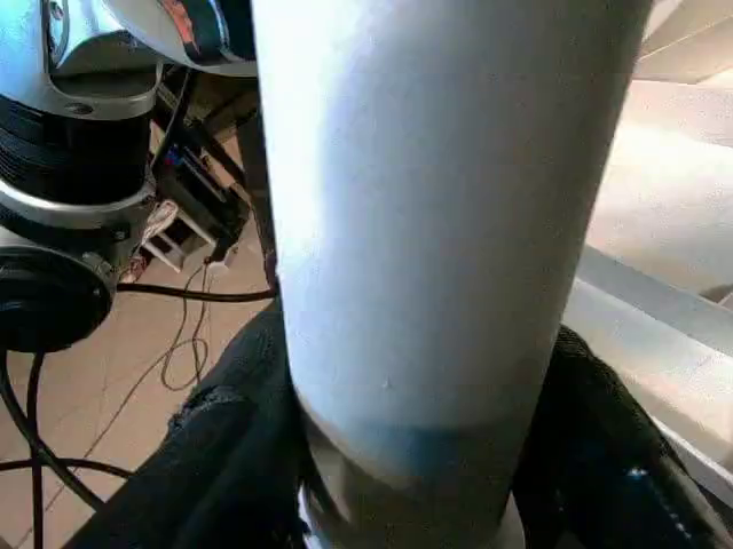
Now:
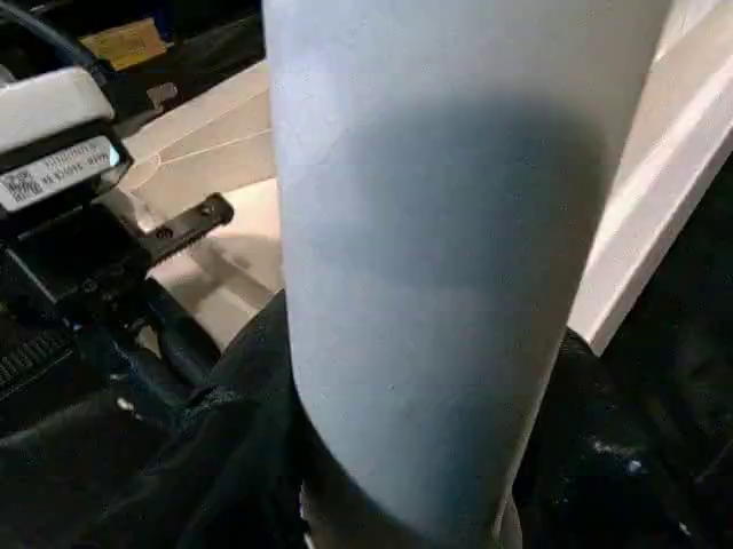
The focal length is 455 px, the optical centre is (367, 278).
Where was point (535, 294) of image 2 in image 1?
on the gripper
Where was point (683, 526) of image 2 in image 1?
on the gripper
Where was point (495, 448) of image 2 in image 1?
on the gripper
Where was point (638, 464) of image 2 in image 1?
on the gripper
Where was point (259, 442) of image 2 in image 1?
on the gripper
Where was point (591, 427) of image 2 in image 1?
on the gripper
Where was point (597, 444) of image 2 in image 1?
on the gripper
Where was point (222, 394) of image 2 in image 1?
on the gripper
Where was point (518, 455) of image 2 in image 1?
on the gripper
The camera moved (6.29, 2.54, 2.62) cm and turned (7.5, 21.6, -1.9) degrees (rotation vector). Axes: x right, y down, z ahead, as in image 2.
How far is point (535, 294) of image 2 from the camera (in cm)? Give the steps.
In image 1: it moves with the camera, so can't triangulate
Depth by eye ≈ 5.3 cm
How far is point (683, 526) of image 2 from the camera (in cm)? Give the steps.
In image 1: it moves with the camera, so can't triangulate
Depth by eye ≈ 4.9 cm
